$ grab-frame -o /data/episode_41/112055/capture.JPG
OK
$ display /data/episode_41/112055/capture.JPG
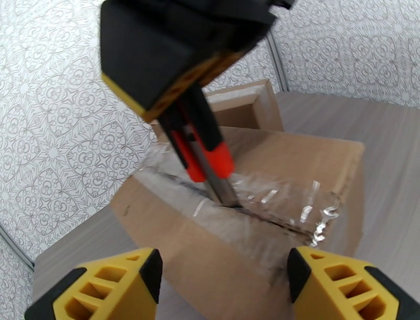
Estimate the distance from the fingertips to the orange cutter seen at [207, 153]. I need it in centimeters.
5.7
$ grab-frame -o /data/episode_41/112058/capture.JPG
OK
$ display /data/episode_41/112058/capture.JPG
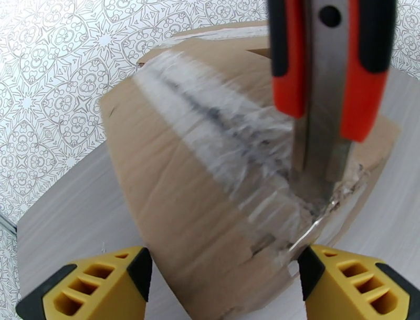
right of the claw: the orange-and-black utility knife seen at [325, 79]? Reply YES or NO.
YES
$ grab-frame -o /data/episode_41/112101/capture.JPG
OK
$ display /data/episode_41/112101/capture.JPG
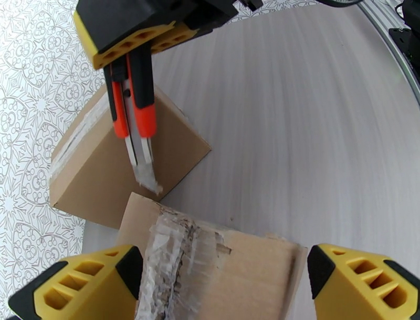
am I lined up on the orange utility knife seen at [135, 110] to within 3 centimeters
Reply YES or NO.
NO
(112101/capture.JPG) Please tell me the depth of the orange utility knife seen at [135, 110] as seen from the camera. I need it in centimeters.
11.8
